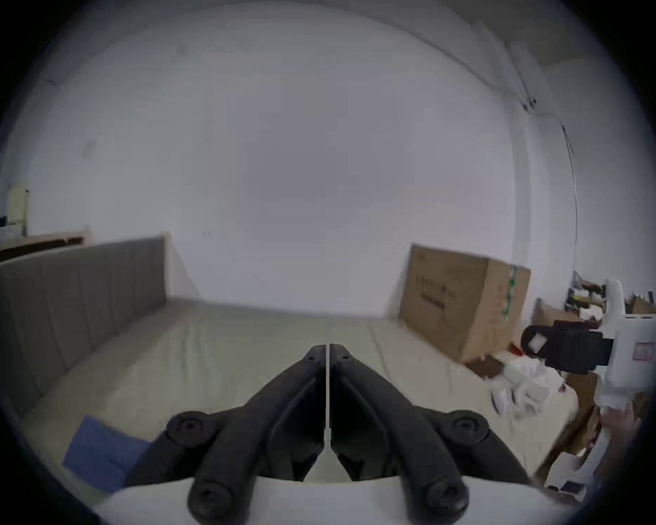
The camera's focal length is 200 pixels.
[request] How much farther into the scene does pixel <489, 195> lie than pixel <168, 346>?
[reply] ~73.5 cm.
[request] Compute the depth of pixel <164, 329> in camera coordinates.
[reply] ~65.5 cm.
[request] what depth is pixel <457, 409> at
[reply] ~42.6 cm.
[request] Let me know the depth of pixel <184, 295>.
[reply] ~99.4 cm.
